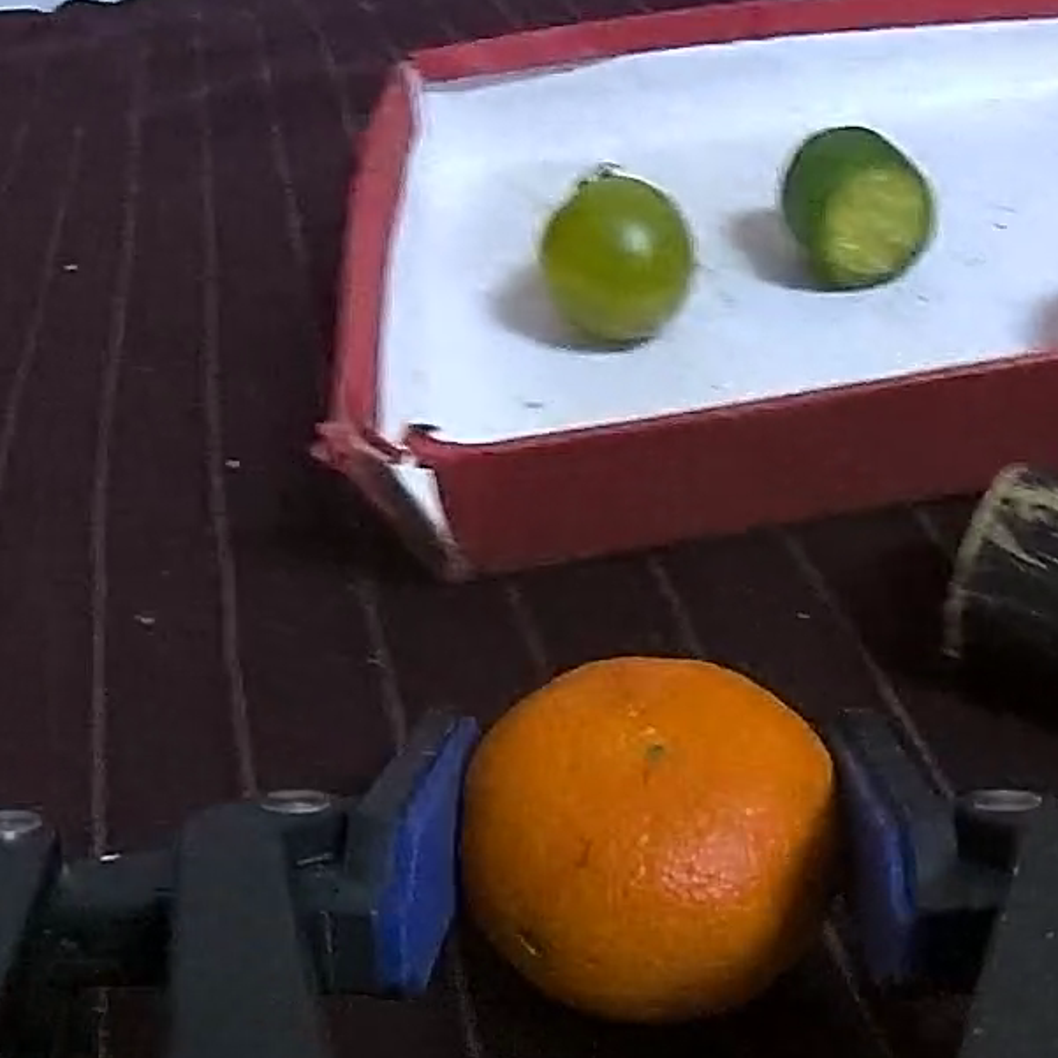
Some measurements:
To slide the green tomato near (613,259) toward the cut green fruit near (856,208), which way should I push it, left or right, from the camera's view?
Right

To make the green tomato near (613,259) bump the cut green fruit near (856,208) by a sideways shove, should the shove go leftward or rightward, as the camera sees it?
Rightward

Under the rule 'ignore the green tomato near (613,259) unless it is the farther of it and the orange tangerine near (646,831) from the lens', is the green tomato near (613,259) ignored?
No

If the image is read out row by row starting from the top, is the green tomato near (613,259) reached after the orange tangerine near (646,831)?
No

